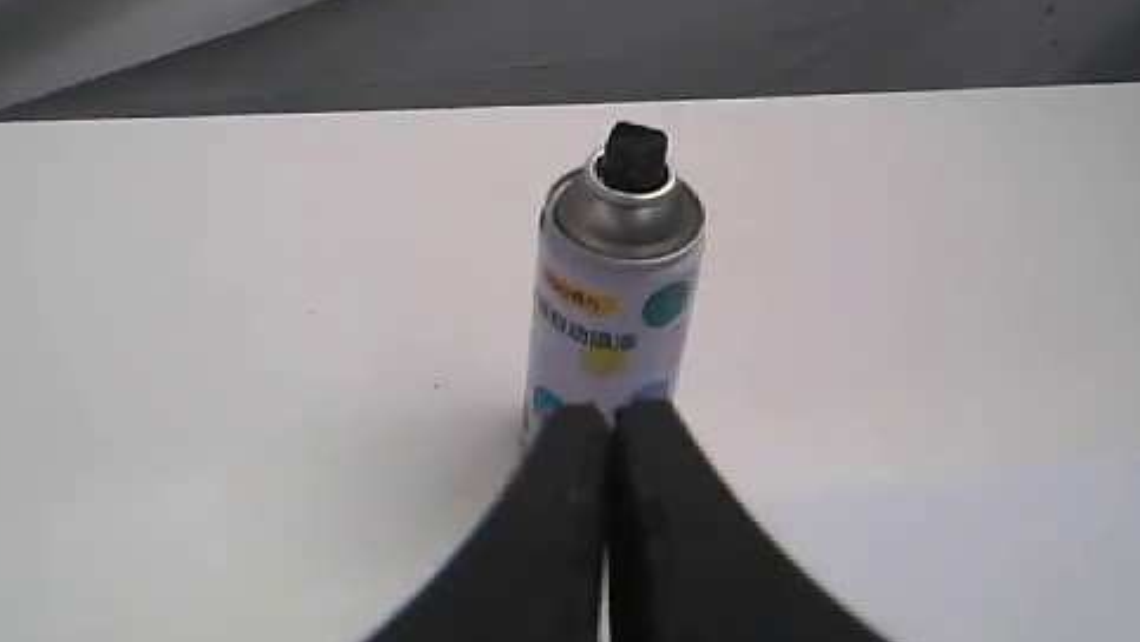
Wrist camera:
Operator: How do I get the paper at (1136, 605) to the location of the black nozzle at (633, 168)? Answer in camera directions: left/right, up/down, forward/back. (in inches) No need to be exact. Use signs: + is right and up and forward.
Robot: [-8, +7, -3]
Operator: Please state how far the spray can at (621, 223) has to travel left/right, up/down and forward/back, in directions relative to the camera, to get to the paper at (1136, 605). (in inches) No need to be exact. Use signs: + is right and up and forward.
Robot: [+8, -6, +3]
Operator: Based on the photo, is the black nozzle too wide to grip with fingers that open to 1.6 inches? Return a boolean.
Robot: False
